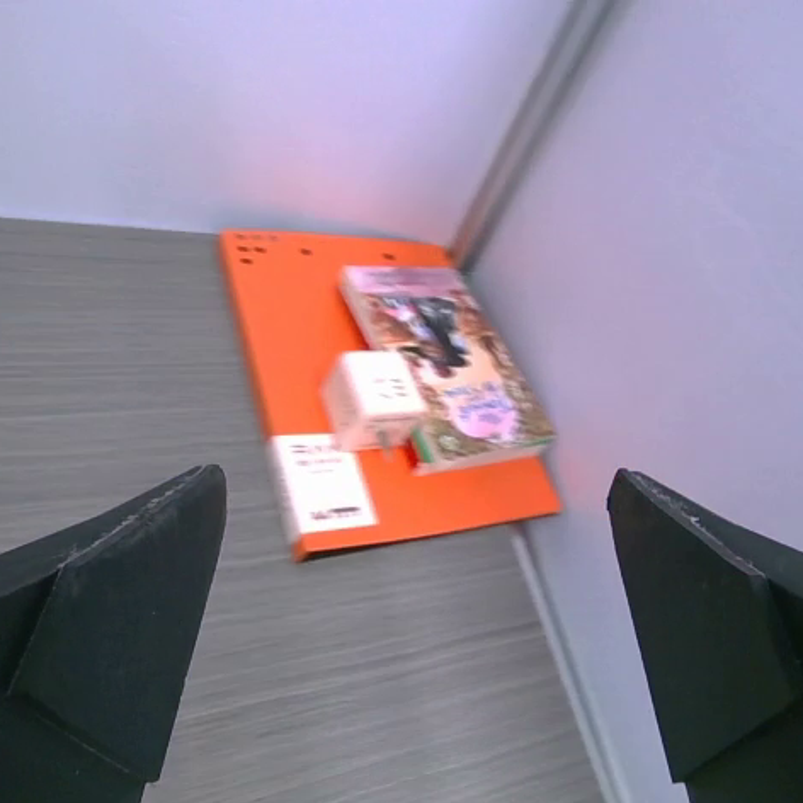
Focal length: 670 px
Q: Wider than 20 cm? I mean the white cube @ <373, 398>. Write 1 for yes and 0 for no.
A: 0
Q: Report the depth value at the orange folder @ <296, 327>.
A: 56.2 cm
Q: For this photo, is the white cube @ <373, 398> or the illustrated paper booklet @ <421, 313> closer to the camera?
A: The white cube
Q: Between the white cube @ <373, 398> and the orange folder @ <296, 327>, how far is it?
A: 12.5 cm
